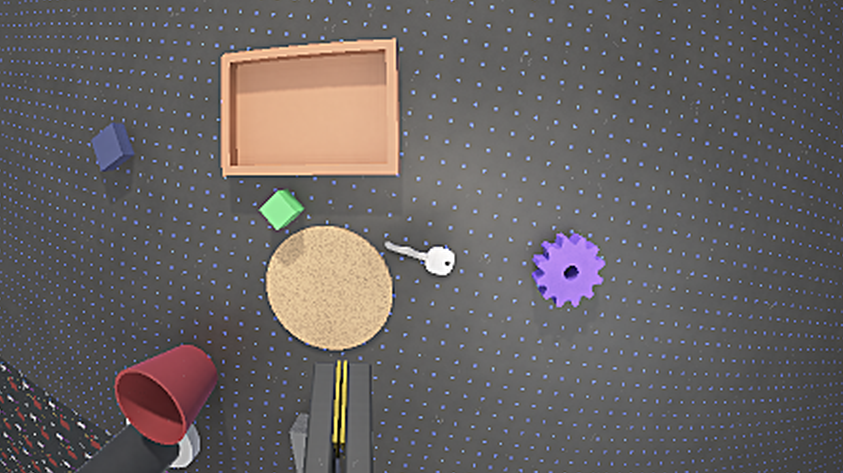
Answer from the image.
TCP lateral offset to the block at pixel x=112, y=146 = 227 mm left
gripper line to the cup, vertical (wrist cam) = 215 mm down
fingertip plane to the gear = 129 mm
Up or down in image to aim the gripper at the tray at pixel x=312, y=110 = up
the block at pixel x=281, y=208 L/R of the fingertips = left
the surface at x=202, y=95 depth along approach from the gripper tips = 247 mm
